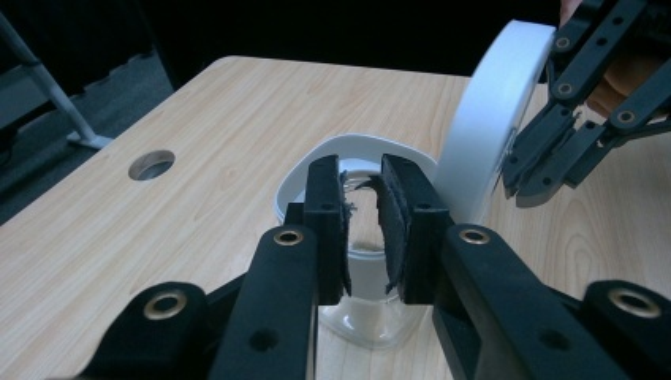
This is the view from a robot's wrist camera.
Query: What's the length of the vector from the surface at [613, 190] to the surface at [144, 246]?
Result: 15.3 inches
Query: depth check: the surface at [108, 284] vs the surface at [415, 130], which is farther
Result: the surface at [415, 130]
Query: I need to know: is the surface at [469, 184] nearer the camera than the surface at [37, 287] is? Write 1 for yes and 0 for no.
Result: 1
Query: which one closer to camera, the surface at [144, 246] or the surface at [315, 22]?
Result: the surface at [144, 246]
Query: What's the camera's distance to the surface at [613, 190]?
Result: 10.8 inches
